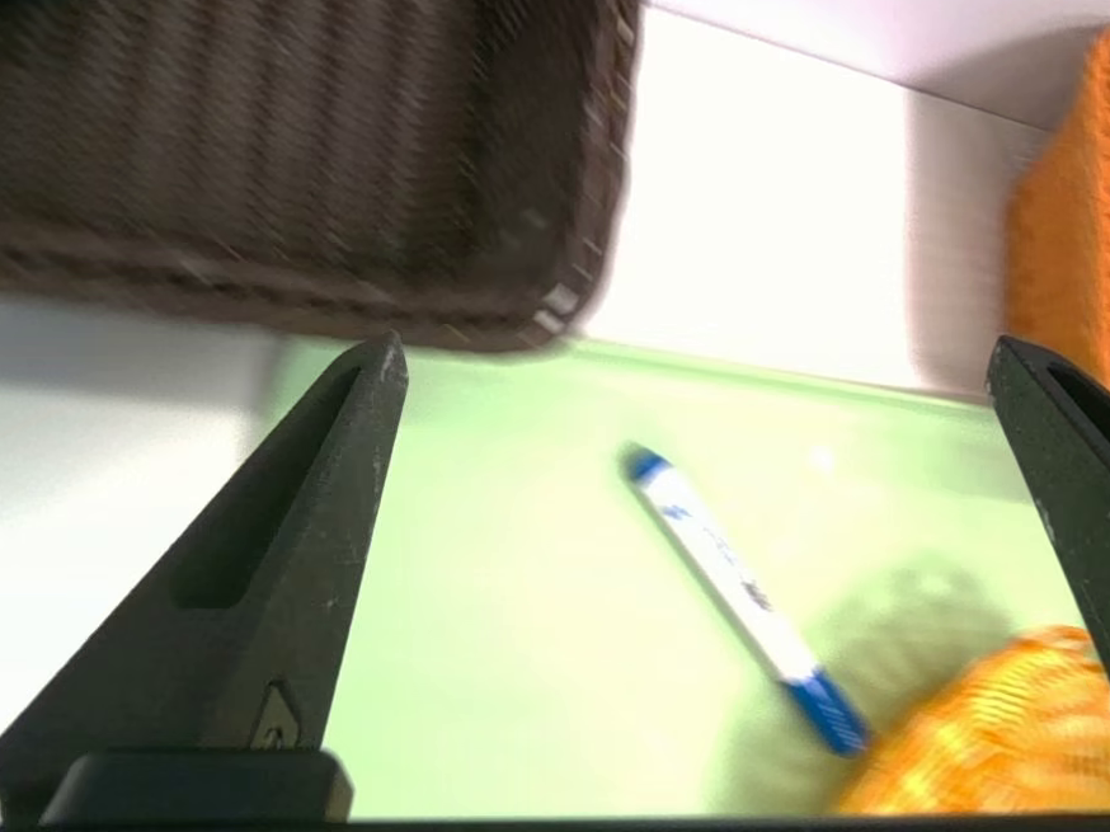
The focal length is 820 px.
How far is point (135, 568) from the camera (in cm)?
27.1
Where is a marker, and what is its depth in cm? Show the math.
Location: (791, 662)
Edges: (636, 450), (858, 752)
Size in the image = √((858 − 636)² + (752 − 450)²) = 375 px
True size ≈ 15.2 cm
Depth = focal length × true size ÷ size in the image = 820 × 15.2 ÷ 375 = 33.2 cm
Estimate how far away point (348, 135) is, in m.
0.32
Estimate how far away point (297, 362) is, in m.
0.30
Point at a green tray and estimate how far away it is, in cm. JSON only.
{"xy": [554, 687], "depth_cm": 30.7}
